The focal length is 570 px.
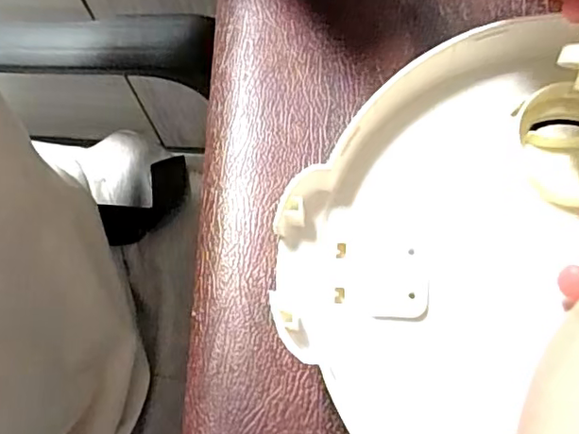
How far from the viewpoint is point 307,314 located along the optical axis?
8.45 inches

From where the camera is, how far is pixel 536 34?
0.233 m

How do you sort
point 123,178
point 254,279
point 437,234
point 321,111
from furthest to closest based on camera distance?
point 123,178, point 321,111, point 254,279, point 437,234

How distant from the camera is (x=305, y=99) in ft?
0.939

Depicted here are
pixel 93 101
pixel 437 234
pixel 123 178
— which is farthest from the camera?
pixel 93 101

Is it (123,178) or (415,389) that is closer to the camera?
(415,389)

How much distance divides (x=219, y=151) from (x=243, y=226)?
4.2 cm

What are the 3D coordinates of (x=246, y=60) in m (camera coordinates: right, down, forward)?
(-0.022, -0.081, 0.295)

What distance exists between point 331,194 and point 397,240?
0.032 meters

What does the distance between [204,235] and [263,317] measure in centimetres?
4.8

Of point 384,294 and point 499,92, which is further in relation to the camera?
point 499,92

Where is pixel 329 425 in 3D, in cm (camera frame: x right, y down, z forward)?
(1.6, 8.6, 23.4)

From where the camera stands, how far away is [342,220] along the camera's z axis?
8.98 inches

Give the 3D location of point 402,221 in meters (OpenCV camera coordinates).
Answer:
(0.045, 0.002, 0.227)

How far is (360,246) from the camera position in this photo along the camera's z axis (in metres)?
0.225

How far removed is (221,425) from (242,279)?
0.062 metres

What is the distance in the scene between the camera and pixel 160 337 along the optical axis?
42.8 centimetres

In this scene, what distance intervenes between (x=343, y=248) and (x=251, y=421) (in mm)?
82

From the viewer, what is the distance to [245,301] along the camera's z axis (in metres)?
0.253

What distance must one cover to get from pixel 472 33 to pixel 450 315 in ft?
0.365

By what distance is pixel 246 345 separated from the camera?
246 millimetres

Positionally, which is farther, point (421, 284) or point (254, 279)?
point (254, 279)

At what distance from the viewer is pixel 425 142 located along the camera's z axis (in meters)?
0.236
